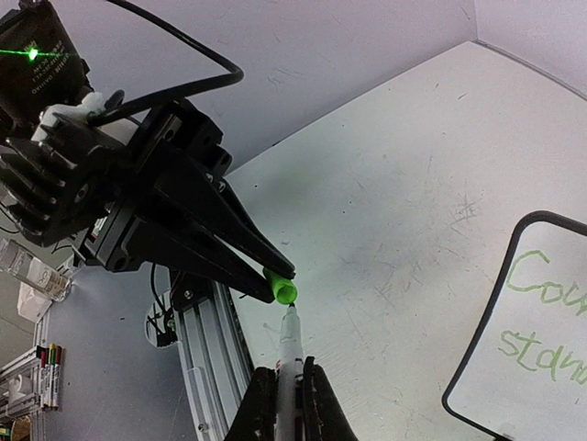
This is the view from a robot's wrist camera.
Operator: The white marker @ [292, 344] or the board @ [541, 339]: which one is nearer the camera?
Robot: the white marker
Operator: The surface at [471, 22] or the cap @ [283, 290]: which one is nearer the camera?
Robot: the cap @ [283, 290]
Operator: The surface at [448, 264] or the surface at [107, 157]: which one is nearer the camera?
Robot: the surface at [107, 157]
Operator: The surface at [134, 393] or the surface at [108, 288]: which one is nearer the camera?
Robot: the surface at [134, 393]
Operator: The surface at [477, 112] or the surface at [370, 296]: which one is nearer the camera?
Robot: the surface at [370, 296]
